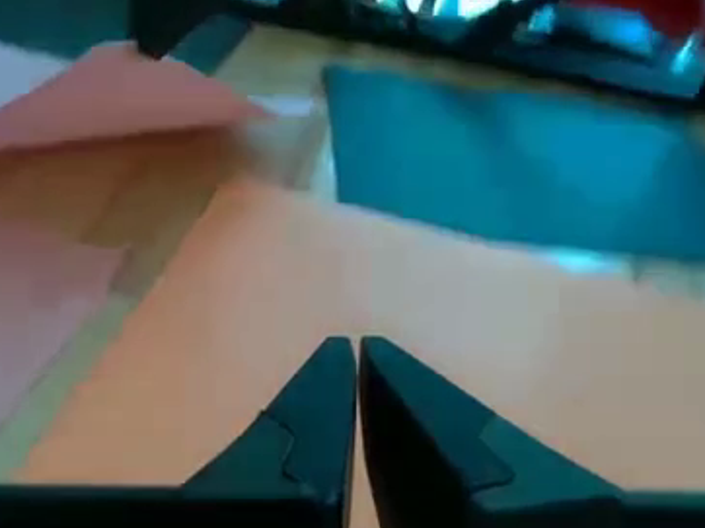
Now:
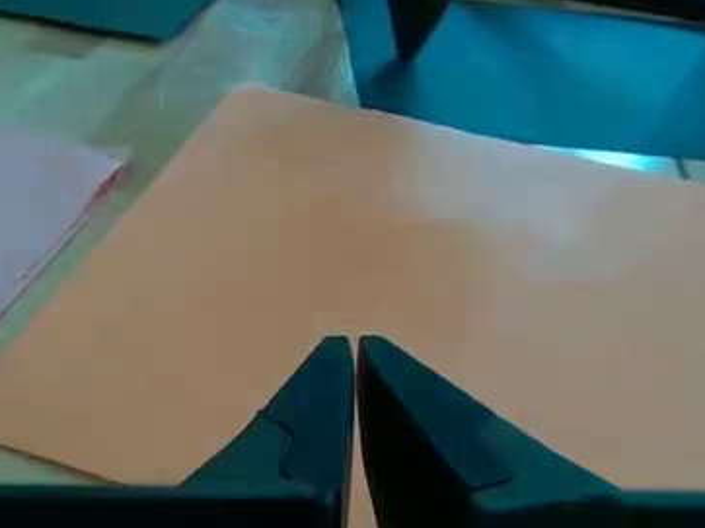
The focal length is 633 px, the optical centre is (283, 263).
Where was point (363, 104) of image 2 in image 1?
[341, 198]
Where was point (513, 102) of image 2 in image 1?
[485, 198]
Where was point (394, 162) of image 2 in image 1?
[371, 262]
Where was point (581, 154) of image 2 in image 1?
[544, 253]
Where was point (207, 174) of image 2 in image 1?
[194, 273]
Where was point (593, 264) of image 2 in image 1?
[551, 372]
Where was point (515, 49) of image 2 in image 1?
[489, 141]
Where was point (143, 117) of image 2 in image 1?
[136, 211]
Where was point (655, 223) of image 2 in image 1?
[611, 328]
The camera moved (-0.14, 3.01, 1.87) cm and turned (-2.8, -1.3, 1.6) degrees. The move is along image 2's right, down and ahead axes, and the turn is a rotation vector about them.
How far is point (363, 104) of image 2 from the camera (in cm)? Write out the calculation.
In image 1: (341, 198)
Lens distortion: small
Corrected for the turn = (341, 198) rotated by (2.8, 1.3, -1.6) degrees = (354, 165)
Disparity in y = 165 - 104 = 61 px
Pixels from centre = 165 - 263 = -98 px
Depth = (focal length * move down - pixels from centre * move ahead) / disparity = (633 * 3.01 - (-98) * 1.87) / 61 = (1905.33 - (-183.26)) / 61 = 2088.59 / 61 = 34.2 cm
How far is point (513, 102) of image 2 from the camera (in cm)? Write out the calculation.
In image 1: (485, 198)
Lens distortion: small
Corrected for the turn = (485, 198) rotated by (2.8, 1.3, -1.6) degrees = (500, 160)
Disparity in y = 160 - 102 = 58 px
Pixels from centre = 160 - 263 = -103 px
Depth = (focal length * move down - pixels from centre * move ahead) / disparity = (633 * 3.01 - (-103) * 1.87) / 58 = (1905.33 - (-192.61)) / 58 = 2097.94 / 58 = 36.2 cm
